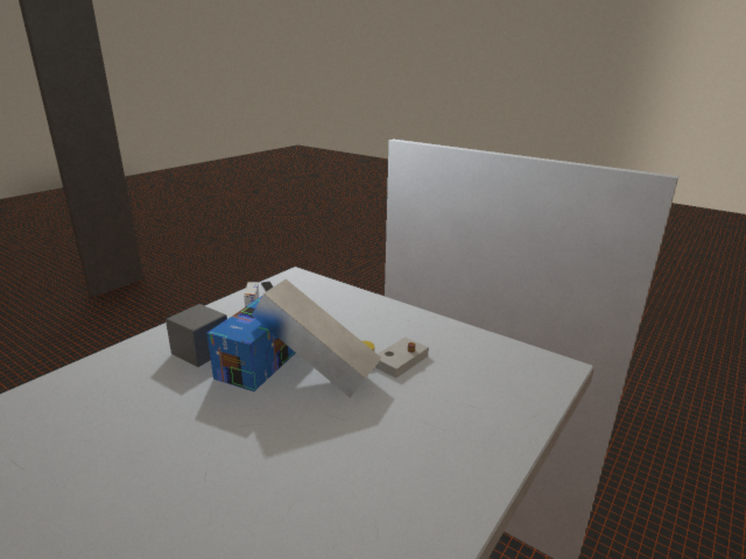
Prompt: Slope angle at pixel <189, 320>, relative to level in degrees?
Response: 1

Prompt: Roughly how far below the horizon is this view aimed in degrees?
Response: 24

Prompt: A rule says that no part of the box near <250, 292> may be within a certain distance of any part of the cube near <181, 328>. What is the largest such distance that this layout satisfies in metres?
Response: 0.101

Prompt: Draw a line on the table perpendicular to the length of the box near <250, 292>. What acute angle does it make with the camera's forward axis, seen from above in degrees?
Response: 85

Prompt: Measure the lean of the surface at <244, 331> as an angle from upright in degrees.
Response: 90

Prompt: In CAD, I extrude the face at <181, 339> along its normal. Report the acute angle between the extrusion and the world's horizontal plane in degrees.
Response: 0

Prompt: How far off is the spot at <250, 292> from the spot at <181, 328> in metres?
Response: 0.177

